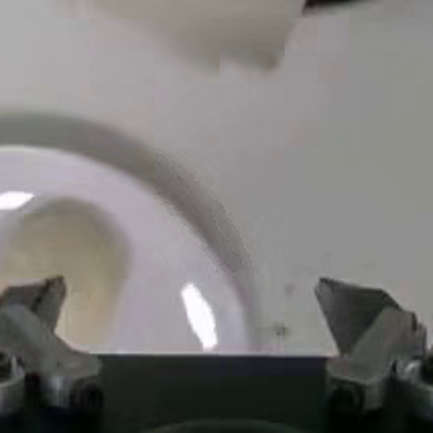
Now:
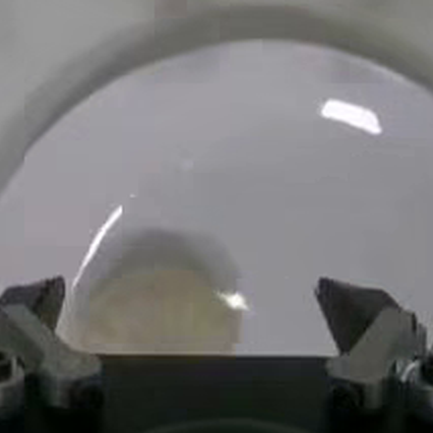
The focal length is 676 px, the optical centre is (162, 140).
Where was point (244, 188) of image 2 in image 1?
[29, 264]
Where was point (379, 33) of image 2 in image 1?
[173, 166]
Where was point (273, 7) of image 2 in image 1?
[93, 125]
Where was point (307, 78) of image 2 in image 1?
[100, 190]
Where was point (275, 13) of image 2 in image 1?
[93, 130]
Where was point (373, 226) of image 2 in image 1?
[126, 319]
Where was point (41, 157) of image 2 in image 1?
out of view
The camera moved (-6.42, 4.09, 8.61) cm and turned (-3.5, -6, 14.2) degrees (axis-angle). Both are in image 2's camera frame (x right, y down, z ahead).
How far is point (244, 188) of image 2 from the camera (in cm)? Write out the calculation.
Same point in image 1: (29, 264)
Lens distortion: small
Corrected for the turn = (29, 264) rotated by (3.5, 6, -14.2) degrees = (130, 240)
Disparity in x = 130 − 244 = -114 px
Pixels from centre = 130 − 162 = -32 px
Depth = (focal length × move right − pixels from centre × move ahead) ÷ disparity = (676 × (-6.42) − (-32) × 8.61) ÷ (-114) = (-4339.92 − (-275.52)) ÷ (-114) = -4064.4 ÷ (-114) = 35.7 cm
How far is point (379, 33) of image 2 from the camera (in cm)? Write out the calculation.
Same point in image 1: (173, 166)
Lens distortion: small
Corrected for the turn = (173, 166) rotated by (3.5, 6, -14.2) degrees = (244, 113)
Disparity in x = 244 − 379 = -135 px
Pixels from centre = 244 − 162 = 82 px
Depth = (focal length × move right − pixels from centre × move ahead) ÷ disparity = (676 × (-6.42) − 82 × 8.61) ÷ (-135) = (-4339.92 − 706.02) ÷ (-135) = -5045.94 ÷ (-135) = 37.4 cm
